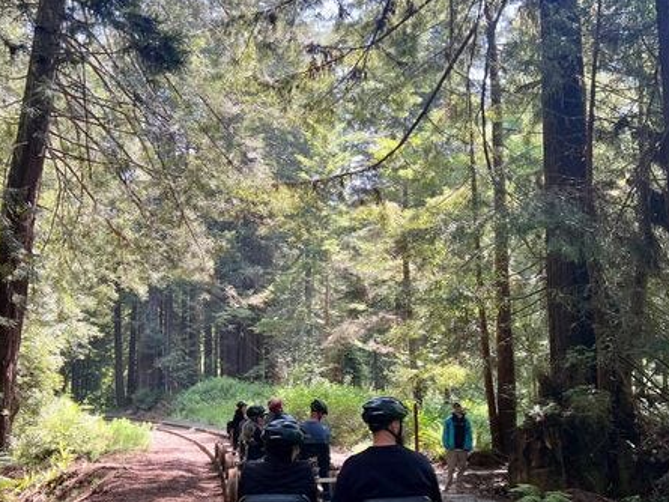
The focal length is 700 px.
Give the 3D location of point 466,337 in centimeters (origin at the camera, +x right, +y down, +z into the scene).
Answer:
(278, 184, 1511)

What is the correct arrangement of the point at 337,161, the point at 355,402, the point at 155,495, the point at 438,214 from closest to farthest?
the point at 155,495
the point at 438,214
the point at 355,402
the point at 337,161

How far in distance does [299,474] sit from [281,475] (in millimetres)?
124

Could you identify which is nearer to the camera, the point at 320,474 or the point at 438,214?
the point at 320,474

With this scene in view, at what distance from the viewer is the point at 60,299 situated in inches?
742

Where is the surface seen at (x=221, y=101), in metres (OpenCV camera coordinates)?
(-2.38, -3.14, 14.74)

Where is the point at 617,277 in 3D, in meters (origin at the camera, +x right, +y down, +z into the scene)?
(5.01, 0.48, 13.01)

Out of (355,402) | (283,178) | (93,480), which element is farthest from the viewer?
(283,178)

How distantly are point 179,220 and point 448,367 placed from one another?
672 centimetres

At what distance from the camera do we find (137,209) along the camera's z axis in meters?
15.3

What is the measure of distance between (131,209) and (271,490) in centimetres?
1165

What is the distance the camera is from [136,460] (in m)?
16.8

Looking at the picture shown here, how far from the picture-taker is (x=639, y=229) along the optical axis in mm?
13543

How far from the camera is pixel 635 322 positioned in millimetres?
11942

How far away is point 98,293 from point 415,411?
13107mm

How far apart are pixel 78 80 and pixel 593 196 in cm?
979

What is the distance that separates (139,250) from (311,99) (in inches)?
205

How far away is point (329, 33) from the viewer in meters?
13.5

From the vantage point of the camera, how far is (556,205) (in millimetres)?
11965

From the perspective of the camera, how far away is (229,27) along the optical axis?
11.8 meters

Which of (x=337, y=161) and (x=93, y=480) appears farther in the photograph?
(x=337, y=161)

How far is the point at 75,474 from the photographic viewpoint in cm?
1437
